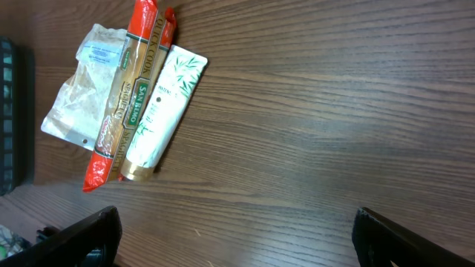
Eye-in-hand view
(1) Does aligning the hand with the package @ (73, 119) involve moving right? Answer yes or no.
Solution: no
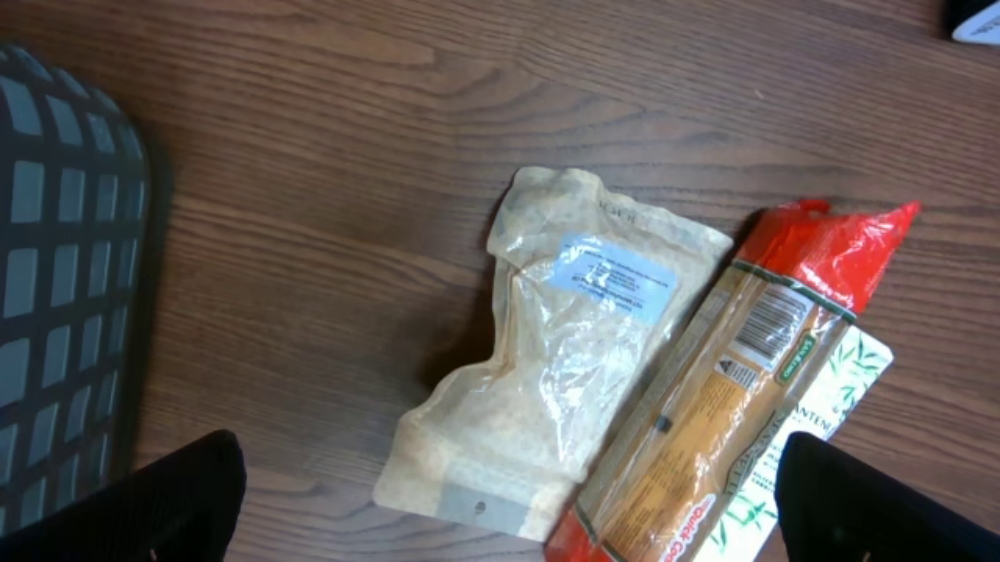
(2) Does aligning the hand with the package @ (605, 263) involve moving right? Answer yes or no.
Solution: yes
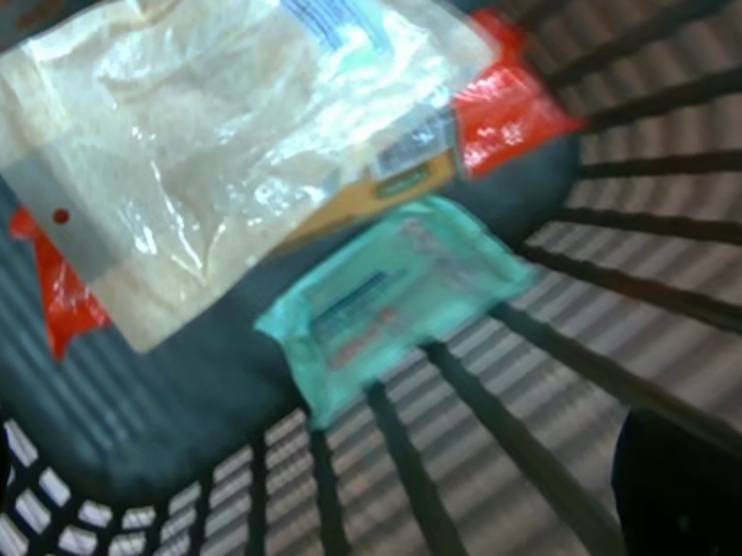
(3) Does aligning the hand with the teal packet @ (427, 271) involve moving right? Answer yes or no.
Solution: yes
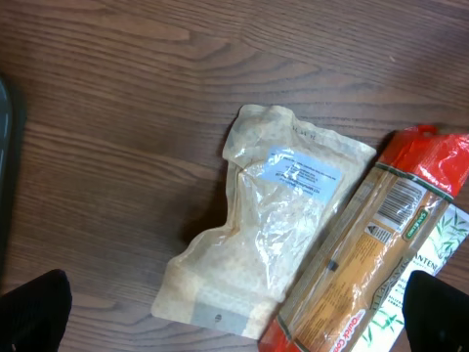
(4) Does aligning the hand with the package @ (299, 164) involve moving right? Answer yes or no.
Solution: yes
